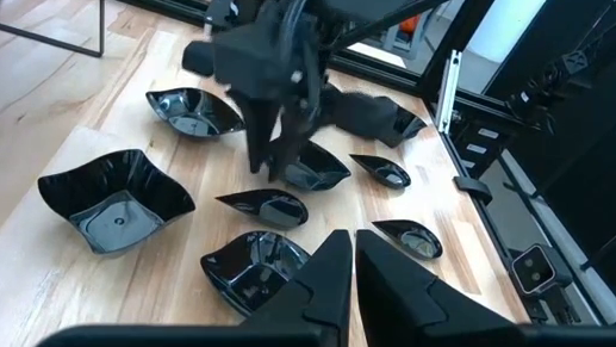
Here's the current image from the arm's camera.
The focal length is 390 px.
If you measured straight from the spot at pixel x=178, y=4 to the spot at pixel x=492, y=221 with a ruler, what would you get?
607 mm
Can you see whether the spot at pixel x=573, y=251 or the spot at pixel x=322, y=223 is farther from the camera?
The spot at pixel x=573, y=251
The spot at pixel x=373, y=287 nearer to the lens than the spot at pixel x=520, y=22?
Yes
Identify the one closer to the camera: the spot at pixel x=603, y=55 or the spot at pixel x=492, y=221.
The spot at pixel x=492, y=221
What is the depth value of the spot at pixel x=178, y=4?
662 mm
